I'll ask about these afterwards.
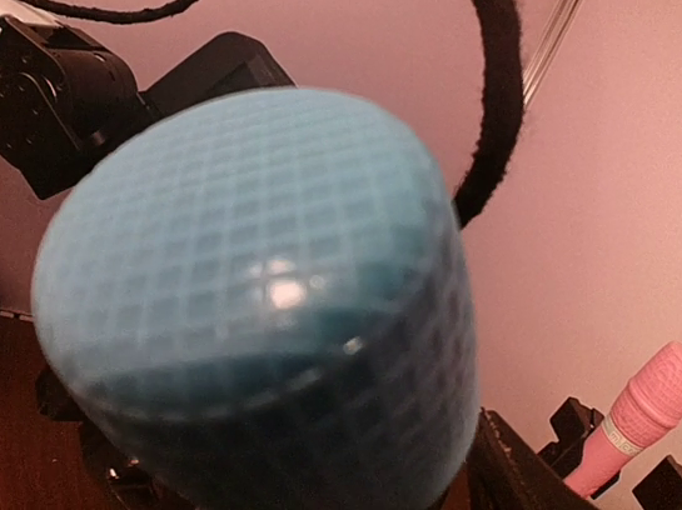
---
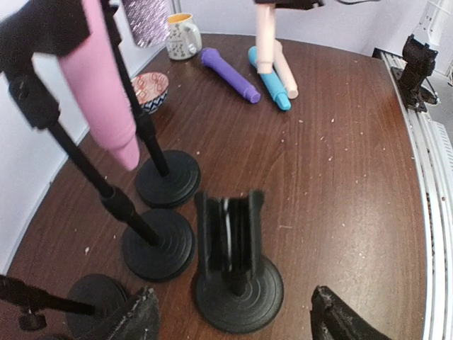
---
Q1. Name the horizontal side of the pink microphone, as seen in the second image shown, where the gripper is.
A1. Right

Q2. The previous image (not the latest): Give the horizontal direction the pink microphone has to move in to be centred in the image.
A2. Left

